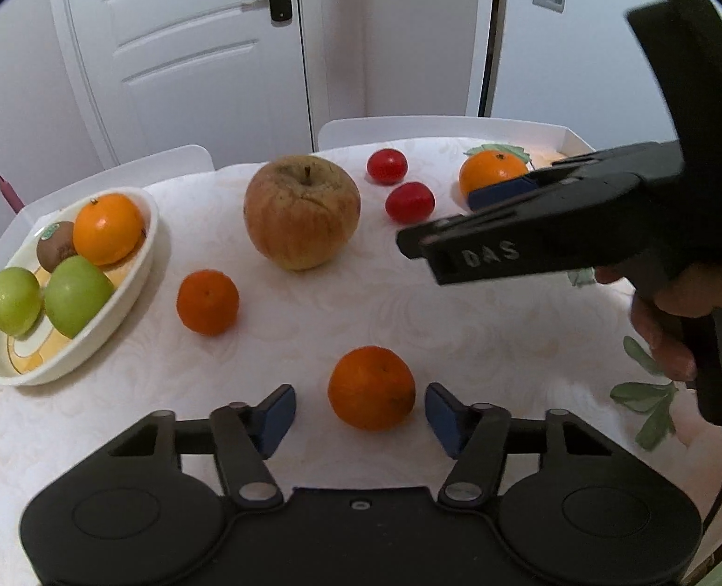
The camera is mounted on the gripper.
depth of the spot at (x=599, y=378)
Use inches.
6.4 in
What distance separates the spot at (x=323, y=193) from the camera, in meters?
0.183 m
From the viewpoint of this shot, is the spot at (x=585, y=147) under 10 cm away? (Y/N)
N
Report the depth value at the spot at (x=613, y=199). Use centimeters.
7.6 cm
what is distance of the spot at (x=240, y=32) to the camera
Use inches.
31.5 in
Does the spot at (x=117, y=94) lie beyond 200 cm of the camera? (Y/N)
N
